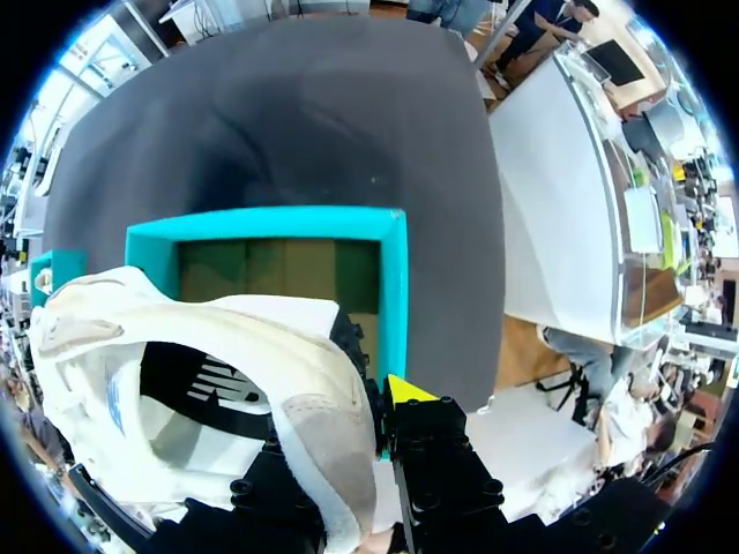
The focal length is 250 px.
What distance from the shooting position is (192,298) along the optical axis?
346mm

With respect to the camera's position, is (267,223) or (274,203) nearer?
(267,223)

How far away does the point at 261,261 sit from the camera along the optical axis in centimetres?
35.8

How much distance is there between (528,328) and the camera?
1237mm

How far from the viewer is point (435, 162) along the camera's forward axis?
384mm

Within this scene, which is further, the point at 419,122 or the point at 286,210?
the point at 419,122

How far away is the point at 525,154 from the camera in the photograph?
2.613ft

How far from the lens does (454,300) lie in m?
0.397

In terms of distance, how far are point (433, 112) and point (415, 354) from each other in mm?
456

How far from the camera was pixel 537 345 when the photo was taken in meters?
1.257

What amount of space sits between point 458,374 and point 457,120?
19.40 inches

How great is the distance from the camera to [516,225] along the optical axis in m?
0.924

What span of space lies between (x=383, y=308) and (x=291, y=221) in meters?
0.169

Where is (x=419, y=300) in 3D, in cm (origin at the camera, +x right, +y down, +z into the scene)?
(8.5, 2.9, 39.1)

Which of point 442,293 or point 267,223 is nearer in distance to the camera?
point 267,223

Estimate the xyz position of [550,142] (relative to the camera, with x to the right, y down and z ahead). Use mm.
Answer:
(719, -551, 638)

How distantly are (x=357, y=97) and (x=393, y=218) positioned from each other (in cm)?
31.2

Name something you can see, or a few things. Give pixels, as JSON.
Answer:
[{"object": "beige-and-white sneaker", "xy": [232, 347]}]
